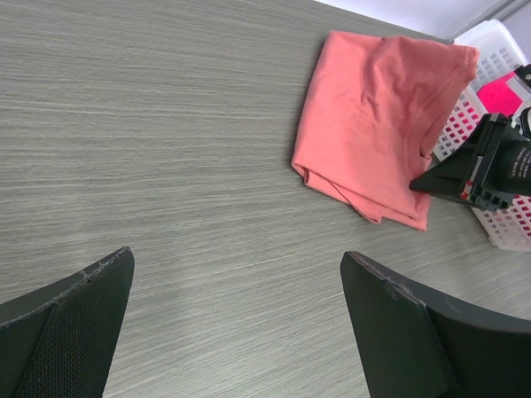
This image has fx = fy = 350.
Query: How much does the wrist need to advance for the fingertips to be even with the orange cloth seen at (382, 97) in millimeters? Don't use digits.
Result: three hundred thirty-three millimetres
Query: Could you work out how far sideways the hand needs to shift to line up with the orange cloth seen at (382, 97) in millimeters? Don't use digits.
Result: right one hundred eighty-five millimetres
